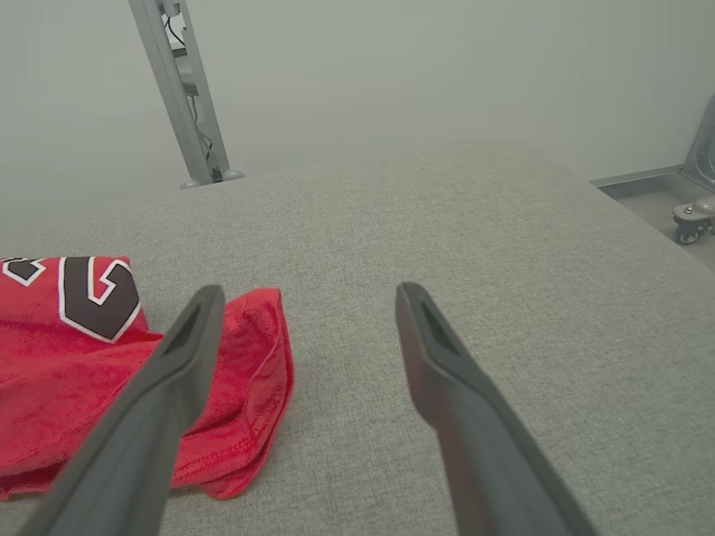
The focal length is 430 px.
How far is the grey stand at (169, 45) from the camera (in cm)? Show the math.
True size ≈ 7.4 cm
Opposite edges: (147, 52), (196, 37)
Size in the image = √((196 - 147)² + (52 - 37)²) = 51 px
Distance = focal length · true size / size in the image = 430 · 7.4 / 51 = 62.4 cm
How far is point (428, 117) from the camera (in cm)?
73.1
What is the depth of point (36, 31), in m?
0.58
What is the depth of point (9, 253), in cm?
37.8
